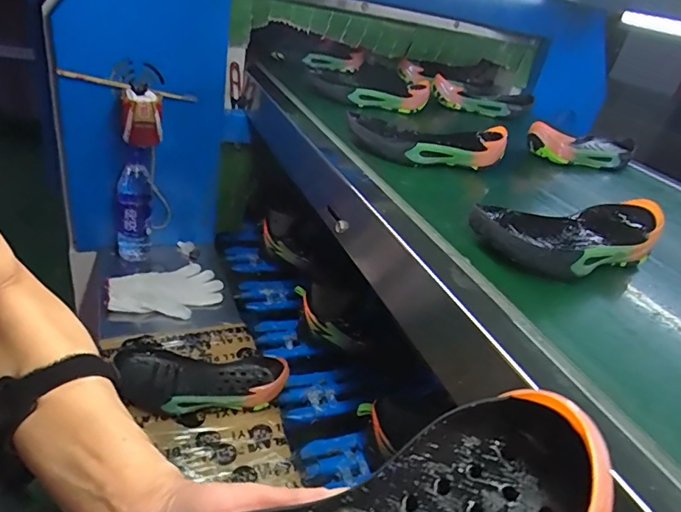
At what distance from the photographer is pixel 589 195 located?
72.0 centimetres

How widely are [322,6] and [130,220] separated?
570mm

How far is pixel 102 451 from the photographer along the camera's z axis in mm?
286

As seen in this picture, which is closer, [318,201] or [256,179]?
[318,201]

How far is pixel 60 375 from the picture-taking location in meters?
0.32

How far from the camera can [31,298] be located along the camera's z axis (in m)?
0.34

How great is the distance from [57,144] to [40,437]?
2.500 feet

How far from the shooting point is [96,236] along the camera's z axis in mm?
972

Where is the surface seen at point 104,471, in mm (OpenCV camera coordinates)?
(-136, 124, 278)

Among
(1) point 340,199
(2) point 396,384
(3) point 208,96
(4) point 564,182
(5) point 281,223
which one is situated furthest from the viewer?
(5) point 281,223

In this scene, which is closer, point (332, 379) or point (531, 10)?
point (332, 379)

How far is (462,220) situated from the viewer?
1.814 ft

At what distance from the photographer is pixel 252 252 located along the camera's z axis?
112.9 centimetres

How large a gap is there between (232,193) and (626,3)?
91.1cm

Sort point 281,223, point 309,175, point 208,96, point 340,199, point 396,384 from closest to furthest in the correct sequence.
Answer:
point 340,199, point 309,175, point 396,384, point 208,96, point 281,223

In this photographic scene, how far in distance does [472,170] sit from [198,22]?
0.57 metres

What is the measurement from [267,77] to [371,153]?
381 millimetres

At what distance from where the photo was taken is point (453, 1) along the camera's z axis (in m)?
1.12

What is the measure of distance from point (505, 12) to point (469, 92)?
1.044 ft

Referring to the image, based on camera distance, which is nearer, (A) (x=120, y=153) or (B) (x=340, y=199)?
(B) (x=340, y=199)

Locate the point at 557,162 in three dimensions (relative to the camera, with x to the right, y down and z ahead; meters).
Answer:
(0.373, -0.160, 0.803)

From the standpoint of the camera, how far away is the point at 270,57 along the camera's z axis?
1.05 m

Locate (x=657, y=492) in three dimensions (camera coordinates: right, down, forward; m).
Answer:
(0.184, 0.137, 0.272)
